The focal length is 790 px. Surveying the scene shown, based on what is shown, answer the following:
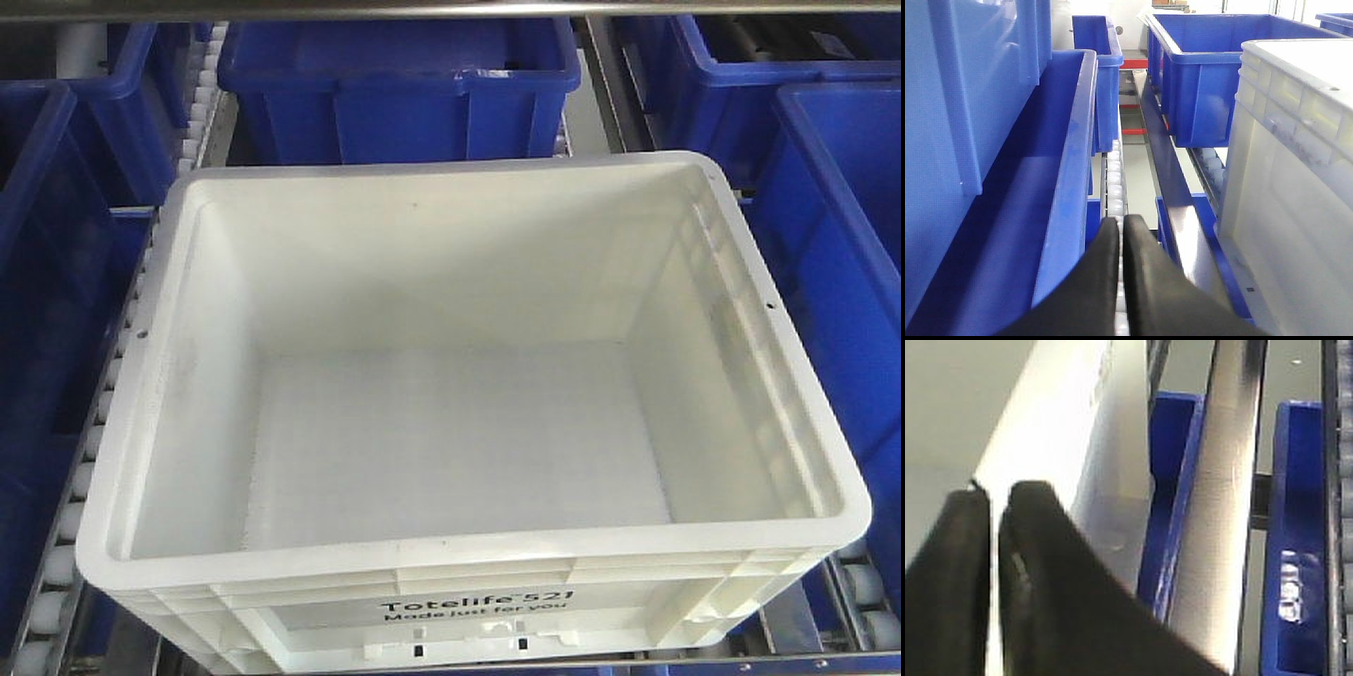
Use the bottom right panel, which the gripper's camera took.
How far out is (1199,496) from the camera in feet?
1.507

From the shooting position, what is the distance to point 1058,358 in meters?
0.228

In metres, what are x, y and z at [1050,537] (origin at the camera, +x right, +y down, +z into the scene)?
(-0.010, 0.003, 0.099)

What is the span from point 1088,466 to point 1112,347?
0.049m

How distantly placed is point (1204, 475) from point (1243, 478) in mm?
23

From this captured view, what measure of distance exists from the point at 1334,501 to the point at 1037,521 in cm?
40.2

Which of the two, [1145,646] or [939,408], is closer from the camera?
[1145,646]

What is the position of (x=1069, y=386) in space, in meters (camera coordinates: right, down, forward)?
(-0.017, -0.035, 0.226)

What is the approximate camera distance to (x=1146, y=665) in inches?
2.86

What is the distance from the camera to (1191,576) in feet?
1.368

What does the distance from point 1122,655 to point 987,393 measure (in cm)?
38.9

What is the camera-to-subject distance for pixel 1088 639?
0.077m

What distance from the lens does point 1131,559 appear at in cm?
42.4

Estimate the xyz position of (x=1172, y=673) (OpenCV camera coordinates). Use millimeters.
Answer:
(4, 14, 71)

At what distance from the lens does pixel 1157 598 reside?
42.5cm

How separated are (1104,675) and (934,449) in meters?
0.430

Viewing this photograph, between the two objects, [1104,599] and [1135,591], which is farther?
[1135,591]

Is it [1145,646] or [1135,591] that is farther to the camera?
[1135,591]

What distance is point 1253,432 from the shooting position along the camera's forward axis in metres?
0.500

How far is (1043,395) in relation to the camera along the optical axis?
0.217 meters
